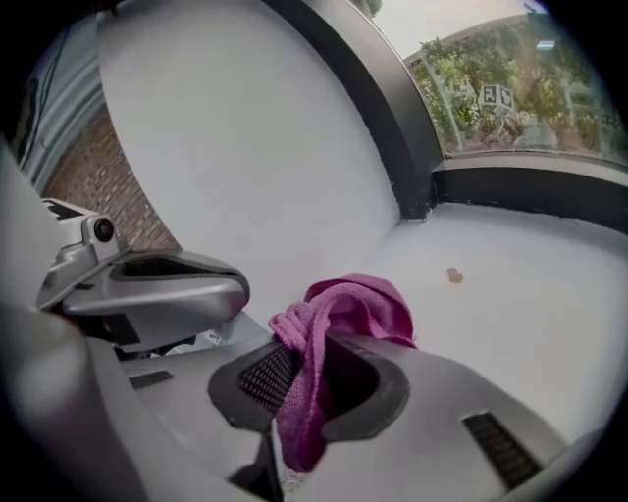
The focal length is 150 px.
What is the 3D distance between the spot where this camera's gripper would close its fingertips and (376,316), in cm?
5.8

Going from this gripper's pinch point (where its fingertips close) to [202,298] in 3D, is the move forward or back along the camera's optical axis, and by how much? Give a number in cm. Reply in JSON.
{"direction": "back", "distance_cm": 5.1}

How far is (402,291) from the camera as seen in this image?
124 mm

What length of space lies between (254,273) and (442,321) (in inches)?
6.48

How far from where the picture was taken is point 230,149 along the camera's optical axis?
104 mm

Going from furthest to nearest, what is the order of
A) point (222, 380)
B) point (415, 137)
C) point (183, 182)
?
point (415, 137)
point (183, 182)
point (222, 380)

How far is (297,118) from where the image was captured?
119mm

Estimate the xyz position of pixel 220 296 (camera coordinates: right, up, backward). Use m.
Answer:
(-0.044, -0.020, -0.062)

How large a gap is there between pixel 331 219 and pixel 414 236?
11.0cm

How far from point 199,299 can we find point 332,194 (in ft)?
0.485

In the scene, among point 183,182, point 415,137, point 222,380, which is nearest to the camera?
point 222,380

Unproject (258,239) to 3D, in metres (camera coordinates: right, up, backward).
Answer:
(-0.051, 0.013, -0.133)

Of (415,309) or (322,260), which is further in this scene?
(322,260)

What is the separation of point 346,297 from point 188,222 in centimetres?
14.6

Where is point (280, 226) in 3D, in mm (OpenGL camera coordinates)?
(-32, 26, -139)

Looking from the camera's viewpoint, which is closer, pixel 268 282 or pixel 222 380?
pixel 222 380

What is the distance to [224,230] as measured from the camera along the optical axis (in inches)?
4.68

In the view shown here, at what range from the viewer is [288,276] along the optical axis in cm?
15.3

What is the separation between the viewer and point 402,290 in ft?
0.410

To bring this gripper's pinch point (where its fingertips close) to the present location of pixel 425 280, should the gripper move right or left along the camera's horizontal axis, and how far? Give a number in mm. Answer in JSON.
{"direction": "right", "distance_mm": 111}

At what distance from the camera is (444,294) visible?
97mm

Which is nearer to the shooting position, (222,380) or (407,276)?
(222,380)

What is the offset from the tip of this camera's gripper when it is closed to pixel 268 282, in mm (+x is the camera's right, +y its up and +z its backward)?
(-38, 24, -39)

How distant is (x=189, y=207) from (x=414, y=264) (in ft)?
0.723

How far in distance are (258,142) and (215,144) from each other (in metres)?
0.039

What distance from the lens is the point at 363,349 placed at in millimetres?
69

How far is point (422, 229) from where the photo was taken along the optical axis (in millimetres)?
166
